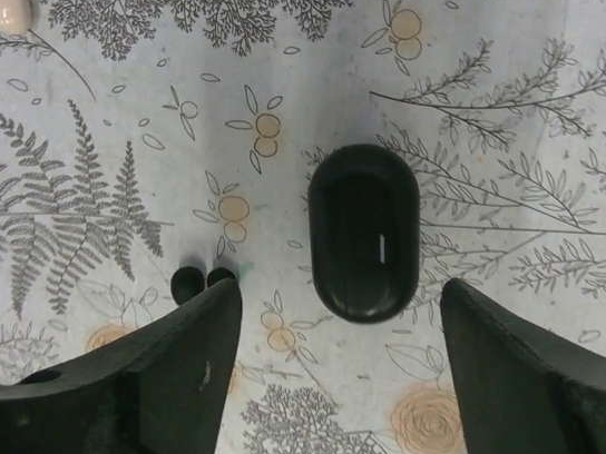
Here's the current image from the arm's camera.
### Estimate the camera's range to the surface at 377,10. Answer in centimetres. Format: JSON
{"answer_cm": 16.3}

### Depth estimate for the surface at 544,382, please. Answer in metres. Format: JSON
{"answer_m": 0.070}

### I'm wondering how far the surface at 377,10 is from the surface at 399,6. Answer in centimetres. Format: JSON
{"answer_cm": 0.8}

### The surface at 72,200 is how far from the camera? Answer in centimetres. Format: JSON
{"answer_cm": 21.4}

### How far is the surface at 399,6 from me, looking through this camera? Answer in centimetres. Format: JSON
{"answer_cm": 16.1}

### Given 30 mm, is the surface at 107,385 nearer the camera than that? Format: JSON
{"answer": false}

